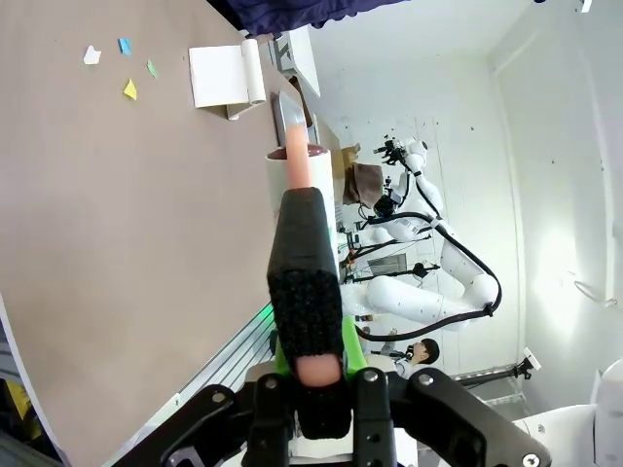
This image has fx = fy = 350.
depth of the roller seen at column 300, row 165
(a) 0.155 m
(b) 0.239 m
a
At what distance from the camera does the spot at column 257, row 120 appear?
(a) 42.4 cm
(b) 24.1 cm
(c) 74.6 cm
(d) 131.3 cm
c
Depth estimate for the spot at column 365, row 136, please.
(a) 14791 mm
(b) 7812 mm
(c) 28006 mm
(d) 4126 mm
d
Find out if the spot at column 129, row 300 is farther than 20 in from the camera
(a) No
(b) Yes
a
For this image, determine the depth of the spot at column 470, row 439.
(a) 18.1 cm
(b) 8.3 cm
b
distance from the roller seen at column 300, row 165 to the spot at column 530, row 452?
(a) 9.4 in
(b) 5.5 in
b
